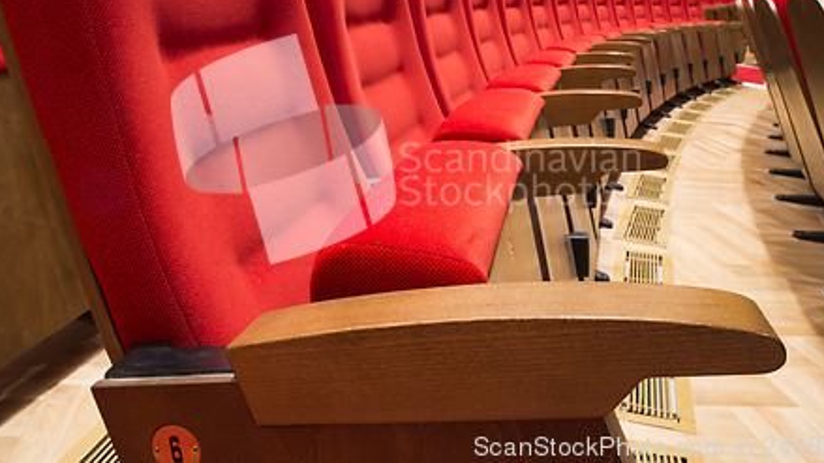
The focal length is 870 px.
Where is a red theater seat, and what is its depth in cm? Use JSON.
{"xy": [389, 45], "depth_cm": 226.9}
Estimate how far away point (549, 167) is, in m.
1.888
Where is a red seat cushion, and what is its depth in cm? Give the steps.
Position in the image: (425, 233)
Edge pixels: (312, 298), (518, 160)
Apparent size = √((518 − 312)² + (298 − 160)²) = 248 px
Physical size ≈ 36.1 cm
Depth = focal length × physical size / apparent size = 870 × 36.1 / 248 = 126.6 cm
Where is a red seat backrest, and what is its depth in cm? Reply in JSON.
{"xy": [158, 89], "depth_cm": 116.9}
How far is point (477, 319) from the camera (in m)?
1.024
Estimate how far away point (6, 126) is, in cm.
212.8
